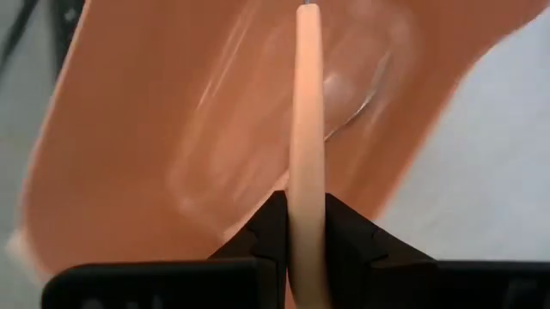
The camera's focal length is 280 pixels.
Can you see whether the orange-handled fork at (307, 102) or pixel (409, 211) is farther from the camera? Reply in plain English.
Between the orange-handled fork at (307, 102) and pixel (409, 211), the one lying at greater depth is pixel (409, 211).
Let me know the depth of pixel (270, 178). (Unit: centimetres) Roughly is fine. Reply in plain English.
From the viewpoint of this photo, pixel (270, 178) is 26 cm away.
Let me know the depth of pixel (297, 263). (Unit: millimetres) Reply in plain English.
The estimated depth of pixel (297, 263) from the camera is 89 mm.
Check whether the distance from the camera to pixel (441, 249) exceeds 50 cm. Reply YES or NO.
NO
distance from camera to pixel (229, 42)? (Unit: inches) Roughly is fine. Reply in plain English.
The camera sees pixel (229, 42) at a depth of 10 in.
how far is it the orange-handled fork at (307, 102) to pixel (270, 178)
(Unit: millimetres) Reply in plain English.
As the crow flies, the orange-handled fork at (307, 102) to pixel (270, 178) is 151 mm.
